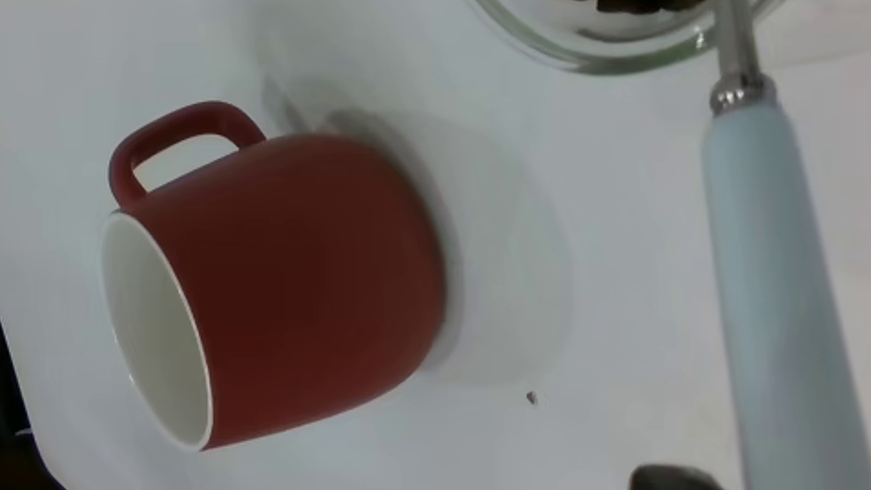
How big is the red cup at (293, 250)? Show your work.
True size ≈ 11.1 cm
Edges: (107, 307), (425, 211)
Apparent size = sqrt((425 - 107)^2 + (307 - 211)^2) = 332 px
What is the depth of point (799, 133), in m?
0.231
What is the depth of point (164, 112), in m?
0.507
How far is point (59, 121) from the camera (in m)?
0.641
